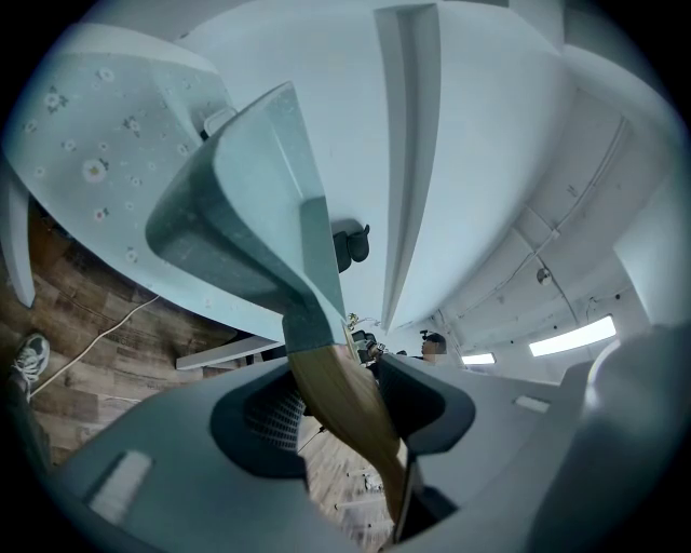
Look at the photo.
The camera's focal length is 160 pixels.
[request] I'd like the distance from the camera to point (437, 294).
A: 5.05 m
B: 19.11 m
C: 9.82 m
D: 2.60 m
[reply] D
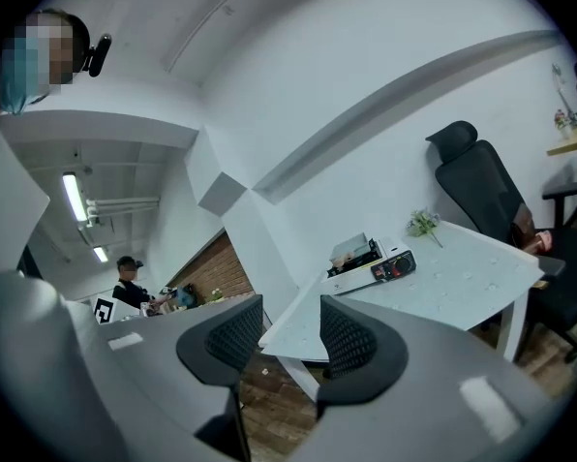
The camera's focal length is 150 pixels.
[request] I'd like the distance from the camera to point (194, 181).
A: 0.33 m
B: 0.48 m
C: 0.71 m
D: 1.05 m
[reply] D
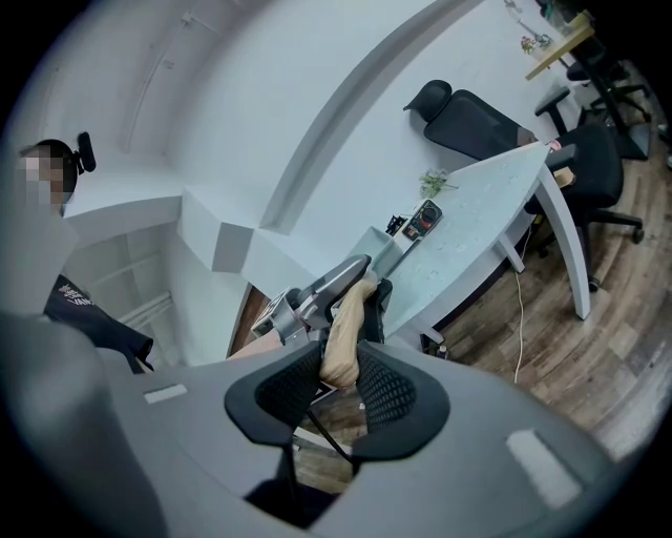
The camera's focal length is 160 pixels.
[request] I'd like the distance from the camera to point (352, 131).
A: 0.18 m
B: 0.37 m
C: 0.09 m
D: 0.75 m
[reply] D
